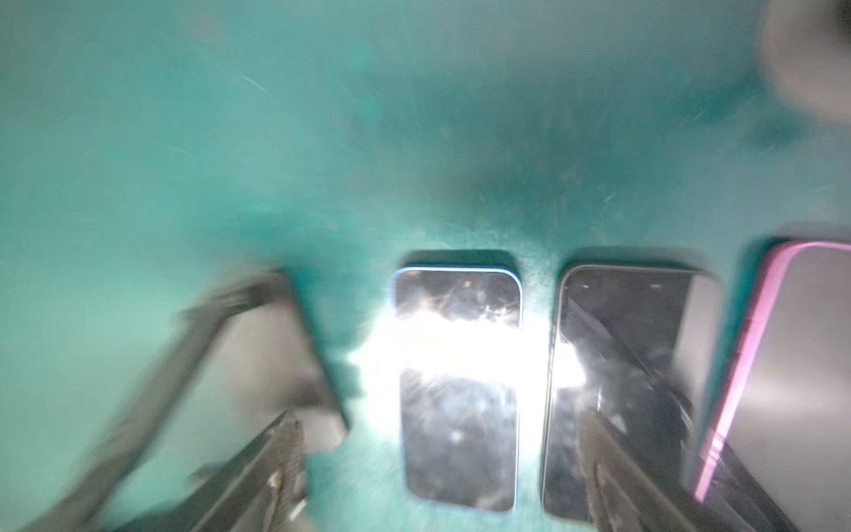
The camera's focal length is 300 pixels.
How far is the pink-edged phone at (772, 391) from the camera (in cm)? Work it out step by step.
True span ≈ 12.9 cm
Opposite edges: (772, 251), (772, 503)
Span in pixels = 503 − 251 = 252 px
Distance from the camera = focal length × true span ÷ span in pixels = 300 × 12.9 ÷ 252 = 15.4 cm
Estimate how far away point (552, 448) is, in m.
0.178
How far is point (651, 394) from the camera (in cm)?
16.1
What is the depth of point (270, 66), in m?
0.177
